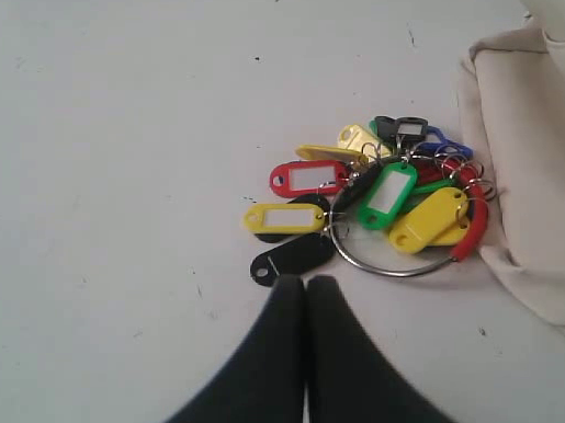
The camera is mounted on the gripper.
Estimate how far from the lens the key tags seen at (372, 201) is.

Roughly 0.295 m from the viewpoint.

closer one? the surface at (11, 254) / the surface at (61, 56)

That would be the surface at (11, 254).

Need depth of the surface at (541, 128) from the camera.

It's roughly 0.286 m from the lens.

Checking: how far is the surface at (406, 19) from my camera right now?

Depth: 0.449 m.

